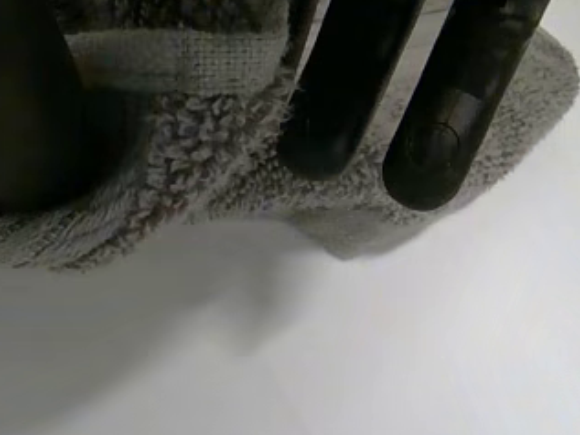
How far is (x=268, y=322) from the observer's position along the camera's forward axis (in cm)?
17.9

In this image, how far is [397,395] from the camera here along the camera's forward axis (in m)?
0.198

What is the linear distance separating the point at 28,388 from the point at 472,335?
0.150 meters

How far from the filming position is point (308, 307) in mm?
192

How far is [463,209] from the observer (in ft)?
0.898

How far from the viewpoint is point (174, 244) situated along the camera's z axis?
0.171 meters

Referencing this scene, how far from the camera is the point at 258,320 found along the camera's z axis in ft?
0.583

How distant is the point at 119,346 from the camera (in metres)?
0.147

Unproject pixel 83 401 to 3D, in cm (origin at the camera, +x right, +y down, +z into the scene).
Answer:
(-4.0, 3.5, 13.5)

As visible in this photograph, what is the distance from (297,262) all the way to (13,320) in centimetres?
8.4

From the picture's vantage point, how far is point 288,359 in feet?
0.584

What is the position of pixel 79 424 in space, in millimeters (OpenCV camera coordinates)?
(-40, 39, 132)

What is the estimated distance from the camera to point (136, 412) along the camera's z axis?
0.142 metres

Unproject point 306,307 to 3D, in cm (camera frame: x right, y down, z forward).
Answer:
(0.4, 2.4, 19.1)
